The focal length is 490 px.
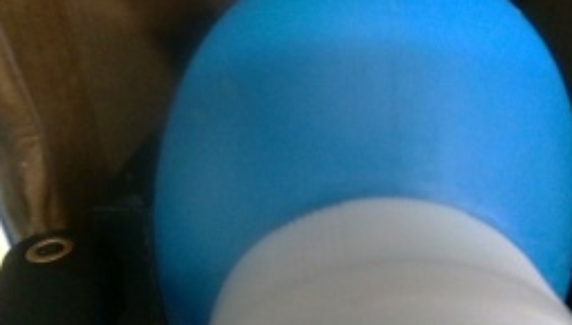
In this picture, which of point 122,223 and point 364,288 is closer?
point 364,288

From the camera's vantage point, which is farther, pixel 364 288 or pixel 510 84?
pixel 510 84

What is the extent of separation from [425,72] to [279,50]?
0.072 ft

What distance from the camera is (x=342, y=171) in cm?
7.0

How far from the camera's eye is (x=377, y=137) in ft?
0.228

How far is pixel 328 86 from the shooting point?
0.071m

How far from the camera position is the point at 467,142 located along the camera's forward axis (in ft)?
0.232

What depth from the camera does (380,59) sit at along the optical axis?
0.071 m

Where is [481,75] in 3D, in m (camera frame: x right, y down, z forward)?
(0.029, -0.013, 0.072)

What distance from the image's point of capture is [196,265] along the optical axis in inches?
2.99

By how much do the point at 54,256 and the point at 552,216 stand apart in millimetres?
75

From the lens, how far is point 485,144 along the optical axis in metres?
0.072

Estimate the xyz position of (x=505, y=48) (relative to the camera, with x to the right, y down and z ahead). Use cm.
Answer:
(3.4, -1.8, 7.5)

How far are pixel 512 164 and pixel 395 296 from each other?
0.114 feet

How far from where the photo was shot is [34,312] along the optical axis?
0.205ft

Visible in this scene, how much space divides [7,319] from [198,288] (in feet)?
0.085

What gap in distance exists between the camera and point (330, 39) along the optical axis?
72 mm

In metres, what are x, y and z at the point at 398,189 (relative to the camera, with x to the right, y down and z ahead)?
(0.016, 0.004, 0.069)
